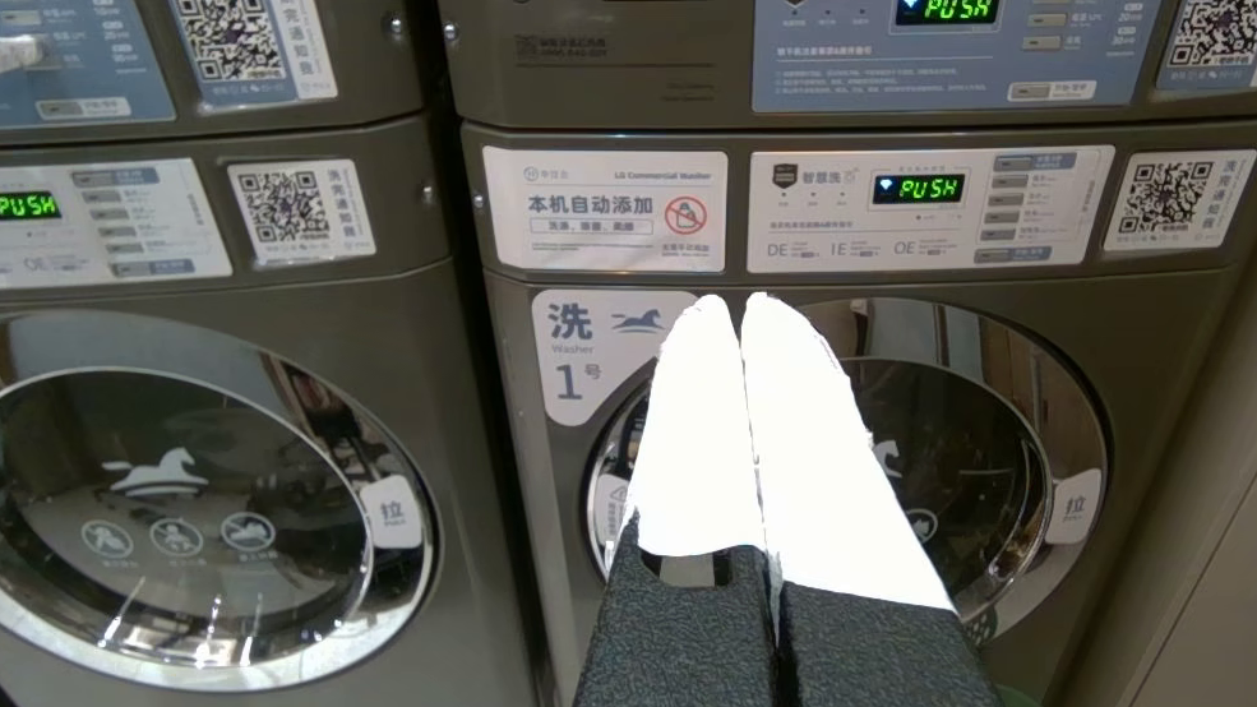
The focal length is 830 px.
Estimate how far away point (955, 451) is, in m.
0.794
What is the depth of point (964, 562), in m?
0.884
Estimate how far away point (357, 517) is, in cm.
85.6
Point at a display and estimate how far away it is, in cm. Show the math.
Pixel: (901, 189)
Edge pixels: (873, 188), (964, 188)
Size in pixels = 964 − 873 = 91 px
Actual size ≈ 6.8 cm
Distance = focal length × actual size / size in pixels = 830 × 6.8 / 91 = 62.0 cm
